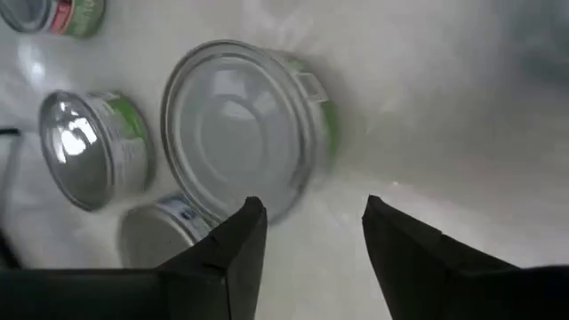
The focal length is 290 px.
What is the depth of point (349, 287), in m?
0.16
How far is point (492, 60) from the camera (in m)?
0.11
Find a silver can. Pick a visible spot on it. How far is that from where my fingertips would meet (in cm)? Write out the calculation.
Where the fingertips would meet: pixel (314, 213), depth ~ 11.0 cm
Silver can: pixel (93, 132), depth ~ 18.6 cm
Ahead = object depth - fingertip depth = 18.6 - 11.0 = 7.6 cm
Right of the fingertips ~ -13.6 cm
Down from the fingertips ~ -3.9 cm
Straight-line distance = sqrt(ahead**2 + right**2 + down**2) = sqrt(7.6**2 + (-13.6)**2 + (-3.9)**2) = 16.1 cm
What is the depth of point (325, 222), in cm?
15.7
